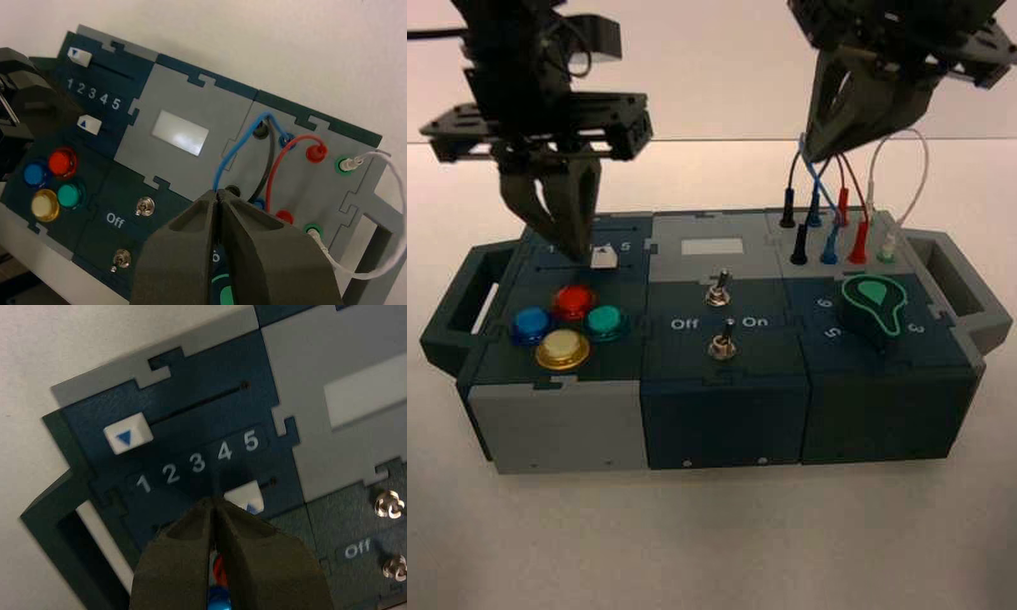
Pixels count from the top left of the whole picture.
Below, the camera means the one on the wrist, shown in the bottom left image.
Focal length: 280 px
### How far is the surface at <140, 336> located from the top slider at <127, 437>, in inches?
roughly 4.4 in

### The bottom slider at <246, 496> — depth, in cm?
Roughly 14.9 cm.

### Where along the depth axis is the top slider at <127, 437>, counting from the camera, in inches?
Its depth is about 4.6 in.

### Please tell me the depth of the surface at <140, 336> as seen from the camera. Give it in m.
Looks like 0.196 m.

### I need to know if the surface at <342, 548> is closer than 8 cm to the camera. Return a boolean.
false

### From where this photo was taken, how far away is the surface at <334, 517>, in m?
0.168 m from the camera.

